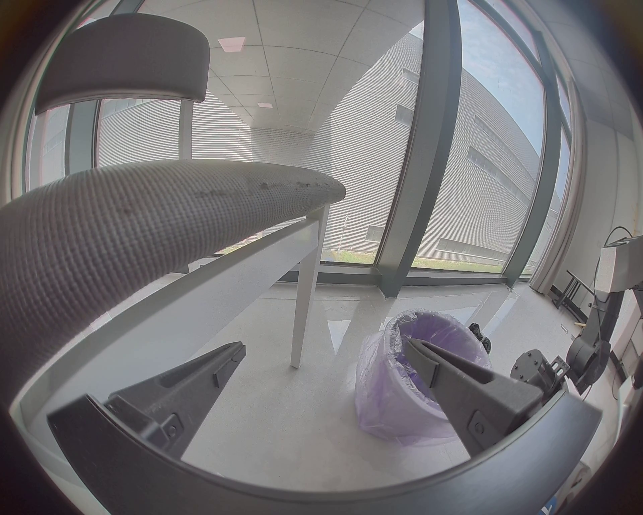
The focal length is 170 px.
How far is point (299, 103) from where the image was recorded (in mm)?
464

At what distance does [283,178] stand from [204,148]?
654mm

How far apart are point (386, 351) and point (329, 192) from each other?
23.4cm

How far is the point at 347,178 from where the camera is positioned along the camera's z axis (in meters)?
0.628

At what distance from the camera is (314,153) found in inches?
22.22

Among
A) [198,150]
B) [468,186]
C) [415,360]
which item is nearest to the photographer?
[415,360]

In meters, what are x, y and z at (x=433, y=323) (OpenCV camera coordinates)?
(0.239, 0.137, 0.317)

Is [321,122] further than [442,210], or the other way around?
[442,210]

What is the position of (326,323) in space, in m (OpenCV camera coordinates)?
(0.016, 0.218, 0.563)

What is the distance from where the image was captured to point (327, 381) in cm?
38.8

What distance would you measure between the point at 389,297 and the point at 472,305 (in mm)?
553

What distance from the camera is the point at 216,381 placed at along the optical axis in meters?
0.062

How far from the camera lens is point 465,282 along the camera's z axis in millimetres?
944

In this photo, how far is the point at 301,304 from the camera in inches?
11.81

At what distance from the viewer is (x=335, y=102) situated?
47.1 cm

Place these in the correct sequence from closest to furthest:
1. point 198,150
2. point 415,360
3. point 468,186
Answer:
point 415,360 → point 198,150 → point 468,186

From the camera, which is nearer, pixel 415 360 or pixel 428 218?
pixel 415 360

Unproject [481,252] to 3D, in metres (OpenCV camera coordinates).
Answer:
(1.135, -0.047, 0.957)

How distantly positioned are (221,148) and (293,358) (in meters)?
0.703

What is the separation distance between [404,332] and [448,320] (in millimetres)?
108

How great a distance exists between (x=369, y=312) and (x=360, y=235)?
1.090 ft

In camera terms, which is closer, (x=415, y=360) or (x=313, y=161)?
(x=415, y=360)

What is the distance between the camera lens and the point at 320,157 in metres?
0.574
